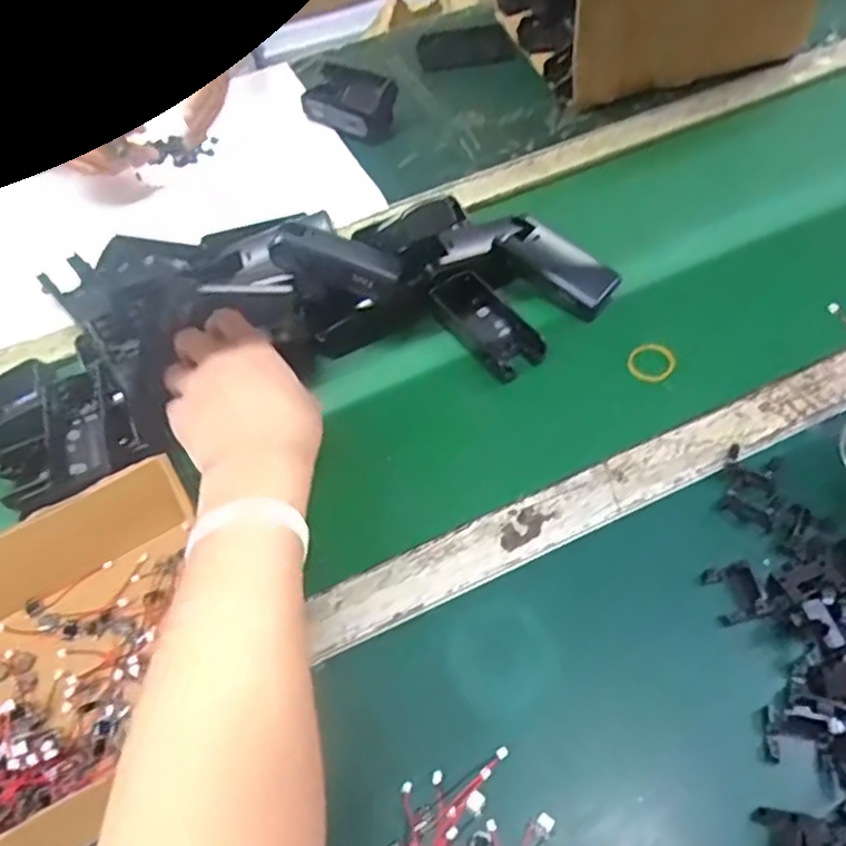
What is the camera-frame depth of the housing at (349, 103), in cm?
77.2
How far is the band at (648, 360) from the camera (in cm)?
56.0
